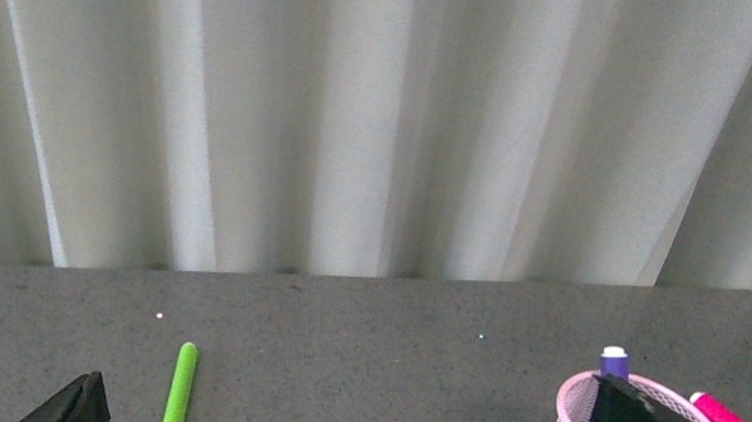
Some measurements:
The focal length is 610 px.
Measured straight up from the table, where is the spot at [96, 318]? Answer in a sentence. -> The spot at [96, 318] is 0.0 cm above the table.
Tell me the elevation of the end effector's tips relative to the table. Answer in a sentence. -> The fingertips are 27.5 cm off the table.
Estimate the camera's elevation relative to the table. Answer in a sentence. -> The camera is 34.6 cm above the table.
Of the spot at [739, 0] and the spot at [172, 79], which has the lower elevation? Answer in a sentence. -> The one that's lower is the spot at [172, 79].
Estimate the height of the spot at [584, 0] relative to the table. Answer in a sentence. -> Measured up from the table, the spot at [584, 0] is at 28.7 cm.
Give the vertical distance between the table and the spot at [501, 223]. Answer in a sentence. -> Relative to the table, the height of the spot at [501, 223] is 7.0 cm.
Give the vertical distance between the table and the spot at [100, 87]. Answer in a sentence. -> The spot at [100, 87] is 19.1 cm above the table.
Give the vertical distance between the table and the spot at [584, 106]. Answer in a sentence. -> Relative to the table, the height of the spot at [584, 106] is 18.9 cm.
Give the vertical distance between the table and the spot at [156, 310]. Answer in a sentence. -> The spot at [156, 310] is 0.0 cm above the table.
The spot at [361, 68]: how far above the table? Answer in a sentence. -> Relative to the table, the height of the spot at [361, 68] is 22.3 cm.
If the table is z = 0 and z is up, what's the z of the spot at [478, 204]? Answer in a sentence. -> The spot at [478, 204] is 8.6 cm above the table.
